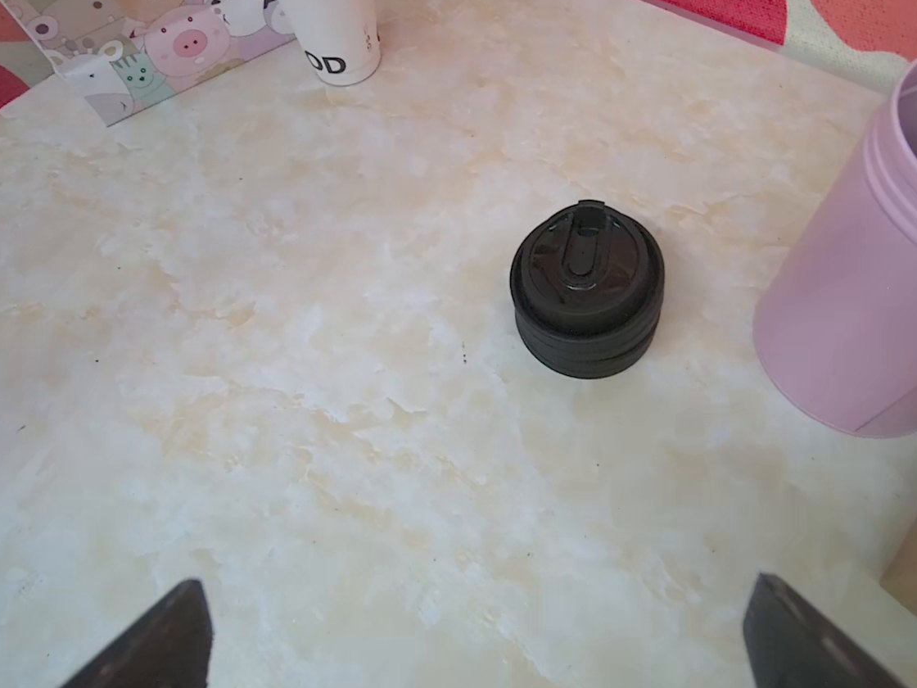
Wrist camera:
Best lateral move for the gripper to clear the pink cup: left.
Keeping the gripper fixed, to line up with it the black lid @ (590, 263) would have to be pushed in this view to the left.
